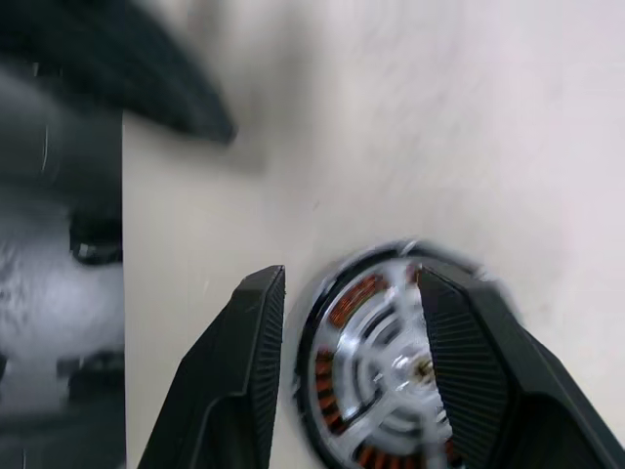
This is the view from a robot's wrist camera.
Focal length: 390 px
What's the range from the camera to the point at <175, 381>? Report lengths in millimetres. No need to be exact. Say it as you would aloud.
Sixty-three millimetres.
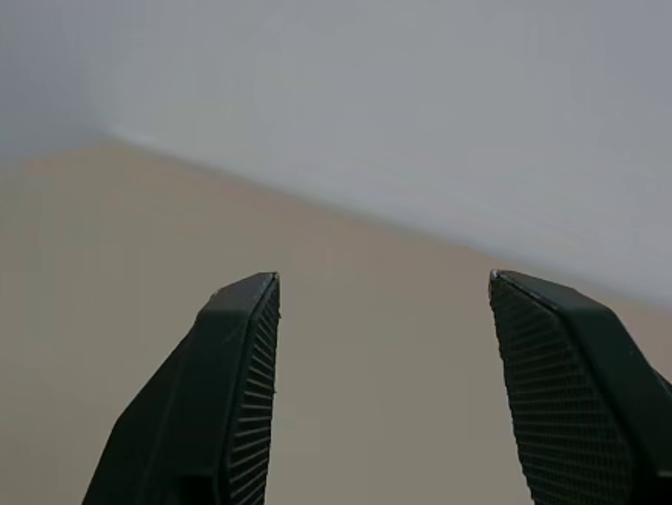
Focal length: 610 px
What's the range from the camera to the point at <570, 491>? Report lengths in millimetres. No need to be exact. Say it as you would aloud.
Seventy-four millimetres.
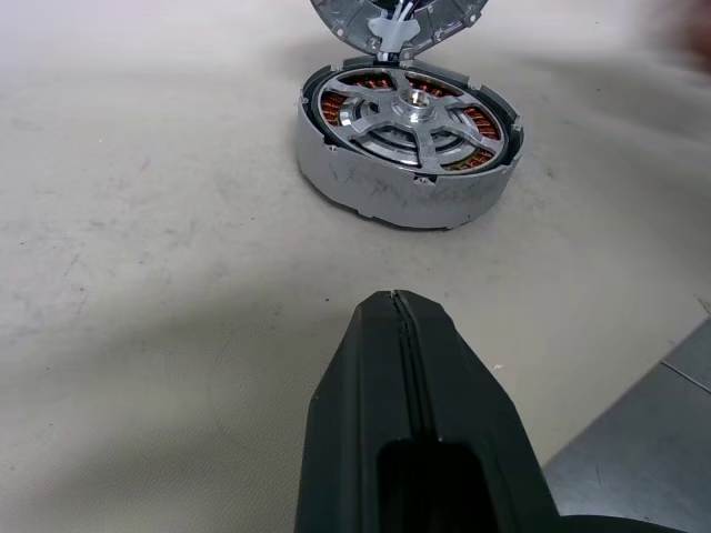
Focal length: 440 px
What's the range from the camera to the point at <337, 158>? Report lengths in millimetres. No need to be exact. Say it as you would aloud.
One hundred forty-six millimetres.
